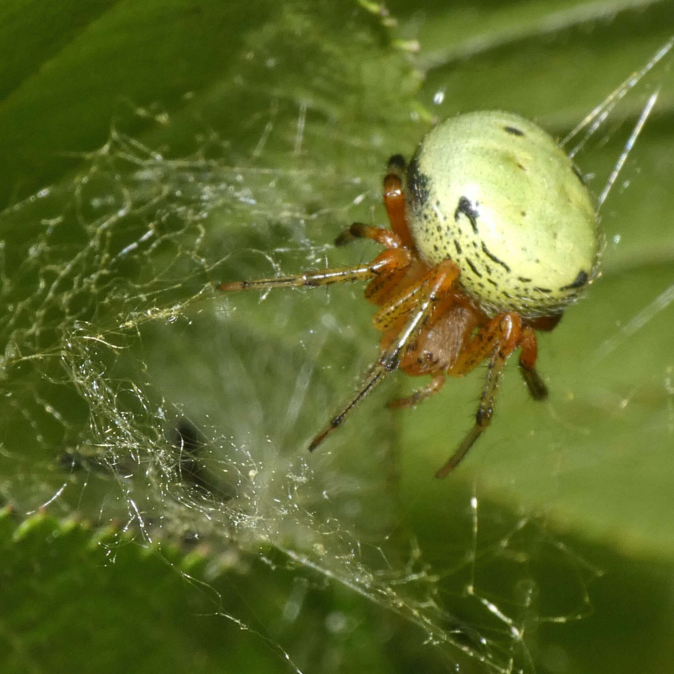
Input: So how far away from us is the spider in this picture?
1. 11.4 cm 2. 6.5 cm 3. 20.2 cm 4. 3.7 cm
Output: 4
